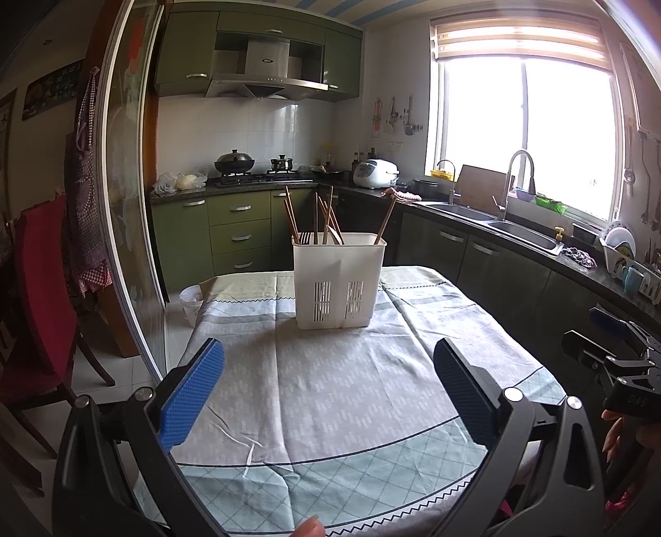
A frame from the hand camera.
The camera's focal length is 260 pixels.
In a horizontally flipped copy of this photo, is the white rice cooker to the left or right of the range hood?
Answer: left
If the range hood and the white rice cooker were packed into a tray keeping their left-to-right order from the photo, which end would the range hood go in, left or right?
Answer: left
